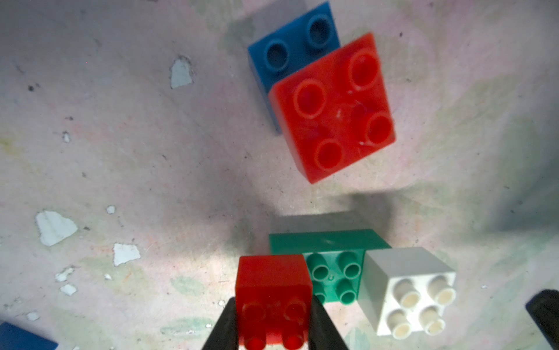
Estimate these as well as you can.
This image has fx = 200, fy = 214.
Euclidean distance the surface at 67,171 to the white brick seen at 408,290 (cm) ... 15.6
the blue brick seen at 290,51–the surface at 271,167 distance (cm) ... 4.7
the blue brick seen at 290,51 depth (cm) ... 6.6
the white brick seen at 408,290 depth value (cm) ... 7.7
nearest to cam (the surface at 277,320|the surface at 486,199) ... surface at 277,320
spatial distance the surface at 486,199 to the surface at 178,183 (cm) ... 17.2
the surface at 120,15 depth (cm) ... 7.5
